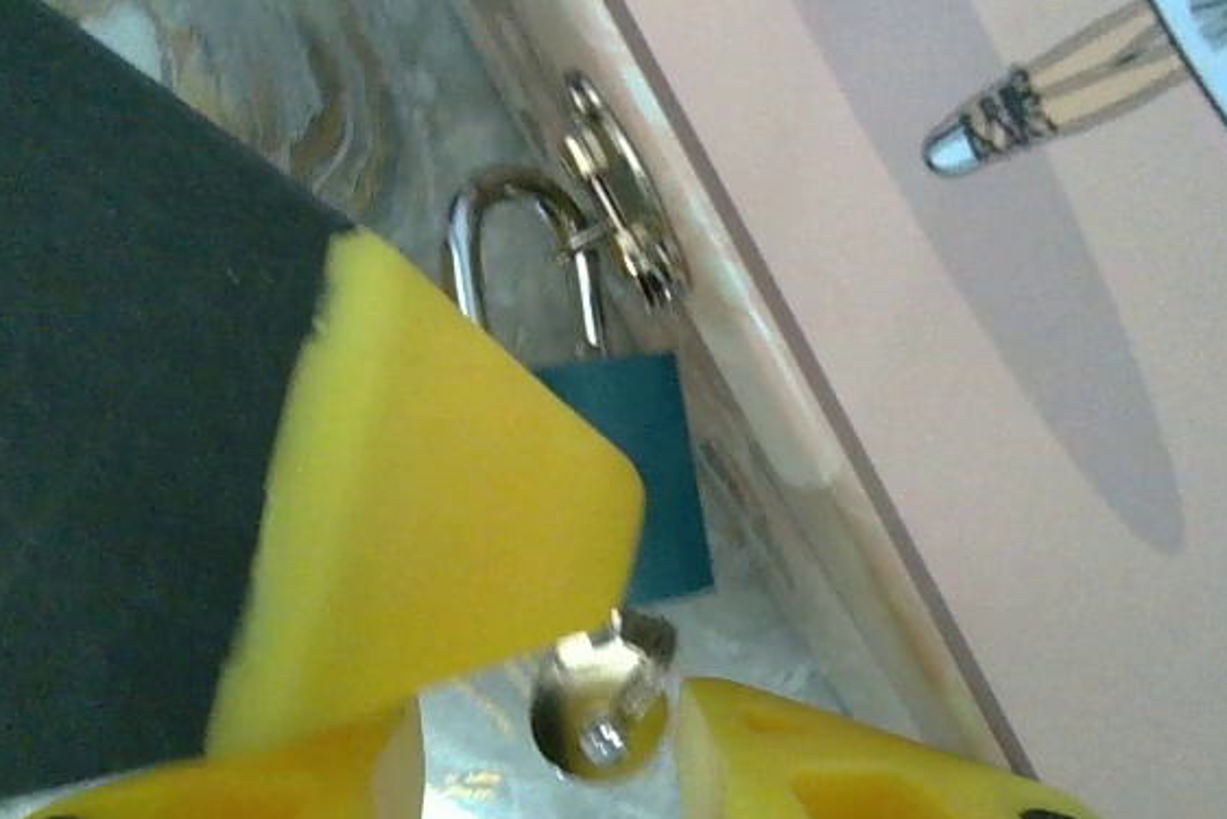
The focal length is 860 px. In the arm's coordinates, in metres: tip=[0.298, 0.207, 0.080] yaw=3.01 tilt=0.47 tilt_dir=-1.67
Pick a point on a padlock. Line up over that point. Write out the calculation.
Padlock: pixel (675, 507)
Spot straight below the gripper: (551, 725)
Error right in the picture: about 0.013 m
Error up in the picture: about 0.025 m
Picture right, in the arm's axes = (cos(yaw), sin(yaw)) = (cos(3.01), sin(3.01)) = (-0.991, 0.131)
Picture up, in the arm's axes = (-sin(yaw), cos(yaw)) = (-0.131, -0.991)
Move = error right * picture right + error up * picture up = 0.013 * (-0.991, 0.131) + 0.025 * (-0.131, -0.991) = (-0.016, -0.023) m
Target = tip + move = (0.298, 0.207) + (-0.016, -0.023) = (0.282, 0.184) m
Distance to move = sqrt((-0.016)^2 + (-0.023)^2) = 0.028 m
Lined up before moving (within 0.02 m)? 0.028 >= 0.02, so no
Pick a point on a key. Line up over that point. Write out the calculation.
Key: pixel (603, 706)
Spot straight below the gripper: (551, 725)
Error right in the picture: about 0.006 m
Error up in the picture: about 0.004 m
Picture right, in the arm's axes = (cos(yaw), sin(yaw)) = (cos(3.01), sin(3.01)) = (-0.991, 0.131)
Picture up, in the arm's axes = (-sin(yaw), cos(yaw)) = (-0.131, -0.991)
Move = error right * picture right + error up * picture up = 0.006 * (-0.991, 0.131) + 0.004 * (-0.131, -0.991) = (-0.006, -0.003) m
Target = tip + move = (0.298, 0.207) + (-0.006, -0.003) = (0.292, 0.204) m
Distance to move = sqrt((-0.006)^2 + (-0.003)^2) = 0.007 m
Lined up before moving (within 0.02 m)? 0.007 < 0.02, so yes
